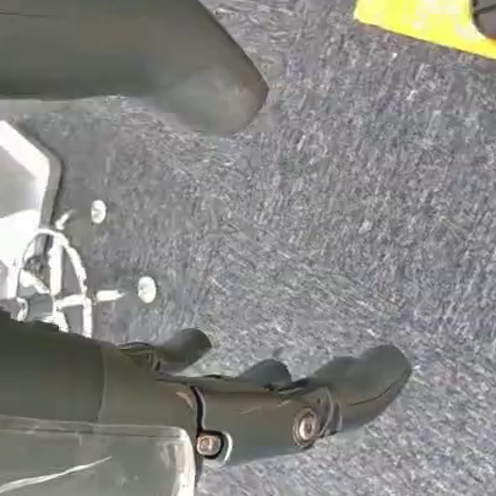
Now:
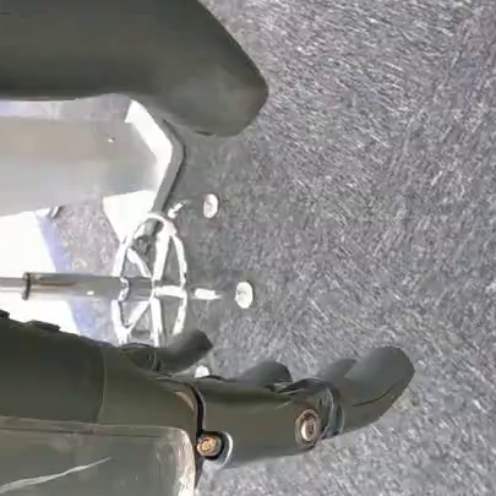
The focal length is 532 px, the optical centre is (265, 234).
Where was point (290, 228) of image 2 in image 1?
[180, 216]
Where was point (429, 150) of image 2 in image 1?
[290, 119]
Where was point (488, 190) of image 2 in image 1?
[345, 144]
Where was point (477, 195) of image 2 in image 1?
[337, 150]
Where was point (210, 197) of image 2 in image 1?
[96, 203]
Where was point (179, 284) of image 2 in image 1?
[80, 293]
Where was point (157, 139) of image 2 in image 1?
[31, 157]
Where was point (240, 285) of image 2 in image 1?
[142, 281]
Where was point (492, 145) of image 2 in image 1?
[342, 104]
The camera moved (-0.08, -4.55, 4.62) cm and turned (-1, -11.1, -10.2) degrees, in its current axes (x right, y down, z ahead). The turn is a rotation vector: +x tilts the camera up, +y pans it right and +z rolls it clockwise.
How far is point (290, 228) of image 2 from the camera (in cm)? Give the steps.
Match in image 1: (180, 216)
Lens distortion: small
Corrected for the turn = (180, 216) rotated by (1, 11.1, 10.2) degrees = (289, 201)
Parallax in y = 201 − 228 = -27 px
Pixels from centre = 201 − 234 = -33 px
Depth = (focal length × move down − pixels from centre × move ahead) ÷ parallax = (532 × (-4.55) − (-33) × 4.62) ÷ (-27) = (-2420.6 − (-152.46)) ÷ (-27) = -2268.14 ÷ (-27) = 84.0 cm
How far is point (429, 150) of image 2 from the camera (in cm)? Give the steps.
Match in image 1: (290, 119)
Lens distortion: small
Corrected for the turn = (290, 119) rotated by (1, 11.1, 10.2) degrees = (417, 121)
Parallax in y = 121 − 150 = -29 px
Pixels from centre = 121 − 234 = -113 px
Depth = (focal length × move down − pixels from centre × move ahead) ÷ parallax = (532 × (-4.55) − (-113) × 4.62) ÷ (-29) = (-2420.6 − (-522.06)) ÷ (-29) = -1898.54 ÷ (-29) = 65.5 cm
